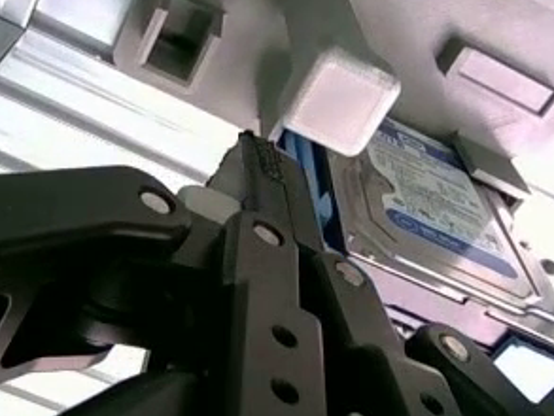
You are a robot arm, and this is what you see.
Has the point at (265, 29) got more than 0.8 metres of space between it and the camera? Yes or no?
No
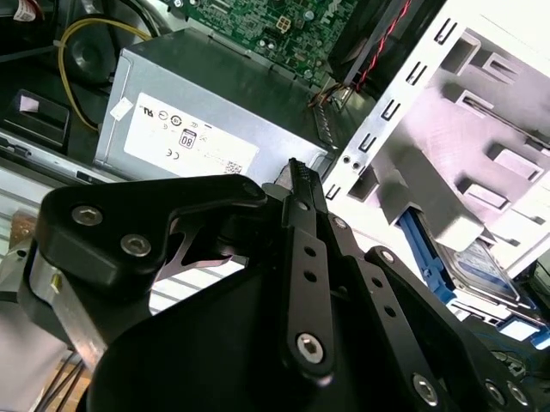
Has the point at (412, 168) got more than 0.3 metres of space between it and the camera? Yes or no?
Yes
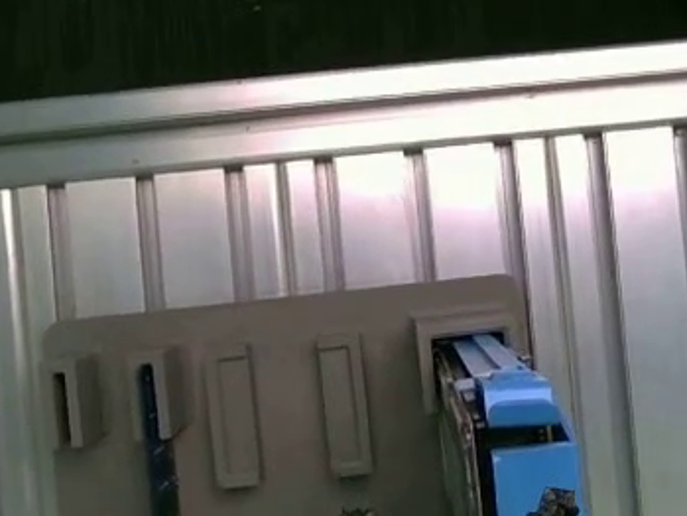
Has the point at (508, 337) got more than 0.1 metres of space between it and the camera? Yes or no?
Yes
